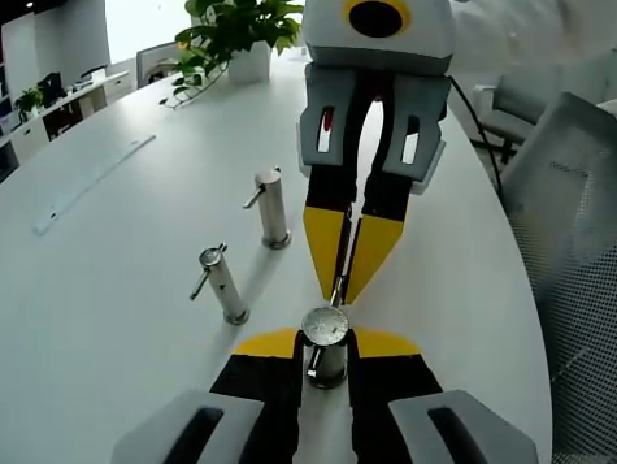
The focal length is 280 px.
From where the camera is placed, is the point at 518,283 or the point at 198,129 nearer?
the point at 518,283

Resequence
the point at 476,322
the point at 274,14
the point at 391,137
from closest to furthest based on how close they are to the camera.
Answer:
the point at 391,137 < the point at 476,322 < the point at 274,14

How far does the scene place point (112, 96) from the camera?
7.148ft

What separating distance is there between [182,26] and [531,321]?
3.536m

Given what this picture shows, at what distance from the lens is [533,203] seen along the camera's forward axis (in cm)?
22.8

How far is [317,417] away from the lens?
0.134 metres

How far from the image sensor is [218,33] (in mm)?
582

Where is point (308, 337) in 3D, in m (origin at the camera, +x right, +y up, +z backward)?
(0.000, -0.045, -0.113)

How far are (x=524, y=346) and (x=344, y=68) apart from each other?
0.229 m

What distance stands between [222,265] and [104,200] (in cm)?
28.7

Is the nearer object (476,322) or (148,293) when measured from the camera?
(476,322)

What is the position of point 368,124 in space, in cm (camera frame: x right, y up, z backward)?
(10.3, 18.7, -44.4)

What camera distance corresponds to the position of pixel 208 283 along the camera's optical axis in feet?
0.683

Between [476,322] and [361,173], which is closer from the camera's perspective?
[476,322]

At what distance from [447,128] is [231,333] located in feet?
1.603

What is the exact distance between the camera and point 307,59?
43.33 inches

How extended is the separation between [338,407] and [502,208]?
0.904 feet

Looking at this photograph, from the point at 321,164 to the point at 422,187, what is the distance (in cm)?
5.3

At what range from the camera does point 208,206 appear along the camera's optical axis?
283mm

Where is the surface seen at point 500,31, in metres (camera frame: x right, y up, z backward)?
(0.157, 0.161, -0.138)

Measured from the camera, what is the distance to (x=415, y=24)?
0.282 ft

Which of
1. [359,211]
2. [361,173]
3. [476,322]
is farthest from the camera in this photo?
[361,173]

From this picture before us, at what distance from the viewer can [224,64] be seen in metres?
0.618
